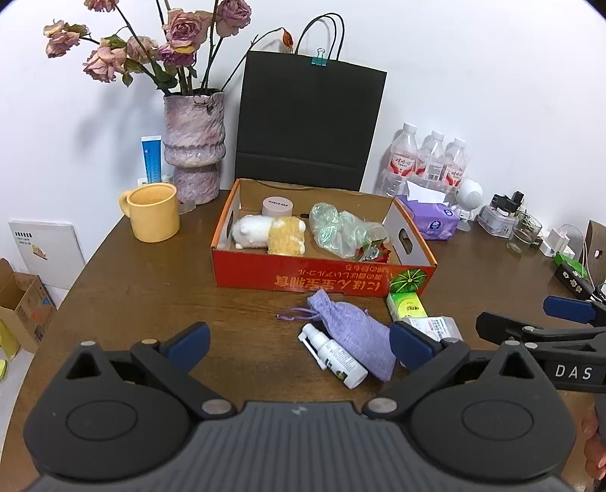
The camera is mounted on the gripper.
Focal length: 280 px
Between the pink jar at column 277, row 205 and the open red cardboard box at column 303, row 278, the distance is 7 in.
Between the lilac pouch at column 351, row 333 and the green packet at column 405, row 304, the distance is 5 in.
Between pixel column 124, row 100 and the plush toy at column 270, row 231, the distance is 20 in.
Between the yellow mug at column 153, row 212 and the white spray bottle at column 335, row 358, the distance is 14 in.
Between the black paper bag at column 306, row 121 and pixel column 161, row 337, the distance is 16 in.
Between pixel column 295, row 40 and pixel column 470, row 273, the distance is 24 in.
